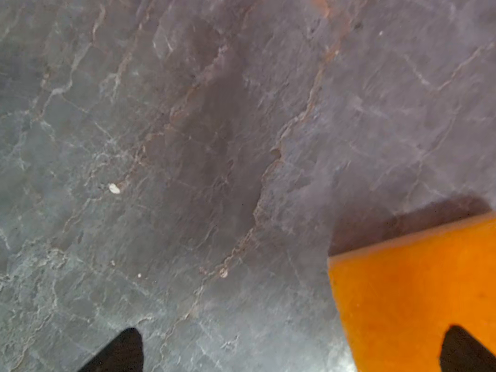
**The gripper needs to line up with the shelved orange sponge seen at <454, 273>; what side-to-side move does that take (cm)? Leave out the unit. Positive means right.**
6.0

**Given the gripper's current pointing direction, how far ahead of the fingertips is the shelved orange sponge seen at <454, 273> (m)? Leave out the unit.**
0.021

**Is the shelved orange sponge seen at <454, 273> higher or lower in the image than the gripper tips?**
higher

